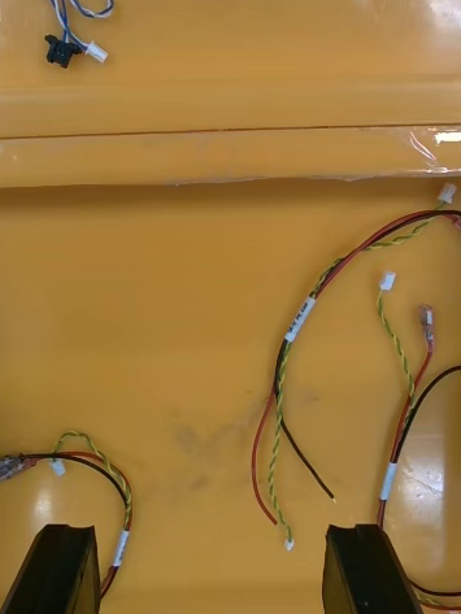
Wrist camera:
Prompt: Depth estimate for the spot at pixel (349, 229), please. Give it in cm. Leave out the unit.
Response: 23.8

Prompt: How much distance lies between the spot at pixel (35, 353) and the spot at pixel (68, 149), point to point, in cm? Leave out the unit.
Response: 12.1

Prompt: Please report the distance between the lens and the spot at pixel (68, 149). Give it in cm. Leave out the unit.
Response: 16.1

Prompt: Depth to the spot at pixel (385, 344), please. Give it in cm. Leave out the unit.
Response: 25.6

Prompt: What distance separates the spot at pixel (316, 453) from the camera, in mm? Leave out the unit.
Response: 273

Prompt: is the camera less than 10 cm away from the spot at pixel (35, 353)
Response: no

